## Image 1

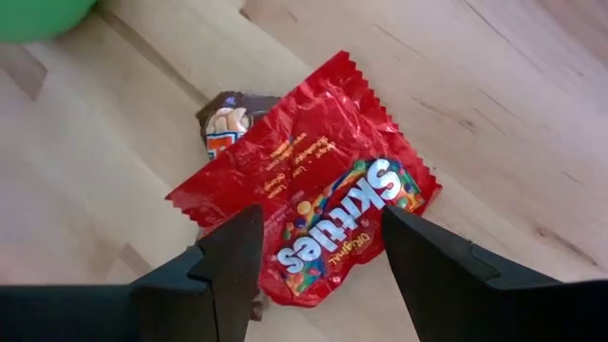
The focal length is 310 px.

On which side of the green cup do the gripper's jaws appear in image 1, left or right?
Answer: right
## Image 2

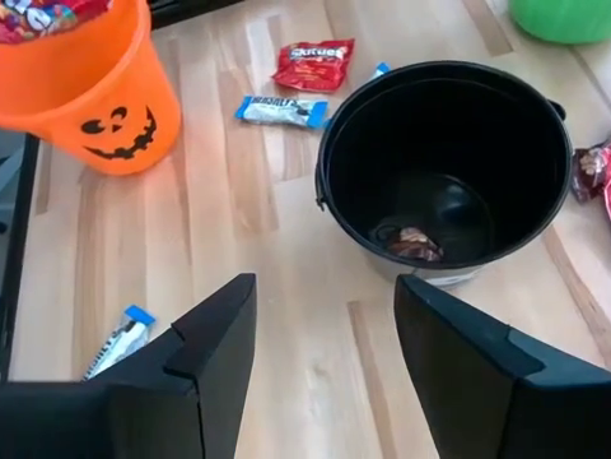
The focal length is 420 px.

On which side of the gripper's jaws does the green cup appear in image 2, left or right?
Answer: right
